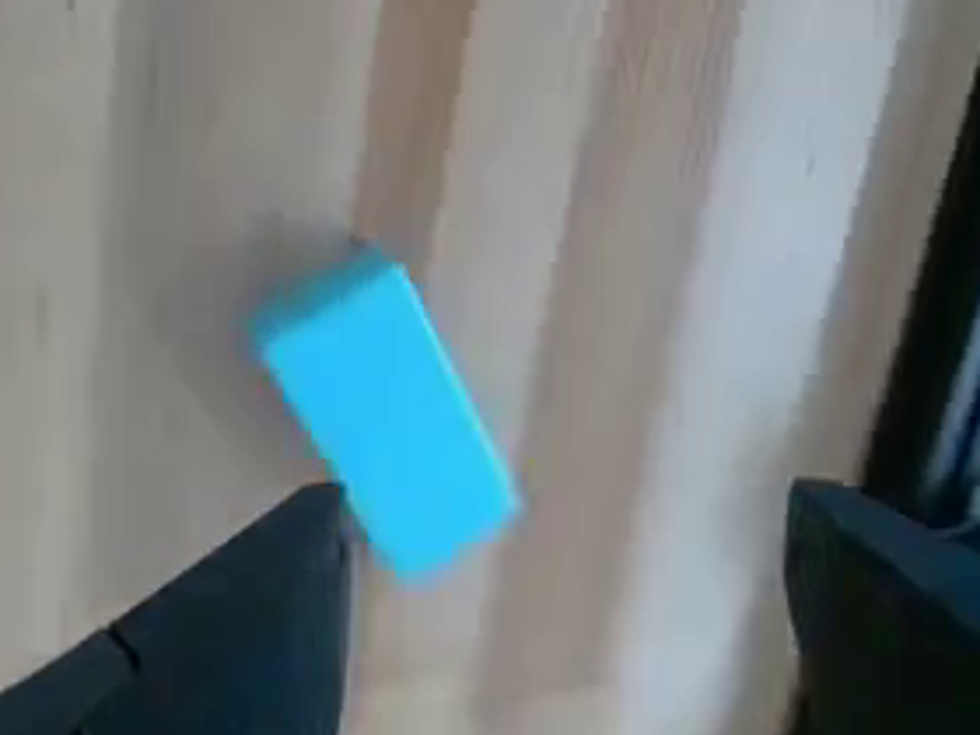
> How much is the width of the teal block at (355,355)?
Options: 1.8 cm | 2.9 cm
2.9 cm
